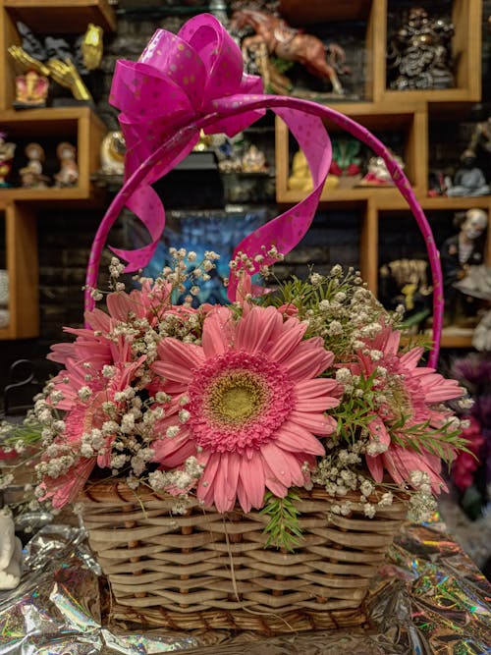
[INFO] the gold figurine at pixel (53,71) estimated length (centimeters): 14.5
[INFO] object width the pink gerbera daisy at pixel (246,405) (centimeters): 9.4
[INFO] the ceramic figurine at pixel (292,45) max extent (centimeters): 19.3
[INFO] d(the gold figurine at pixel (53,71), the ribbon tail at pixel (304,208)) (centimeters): 77.3
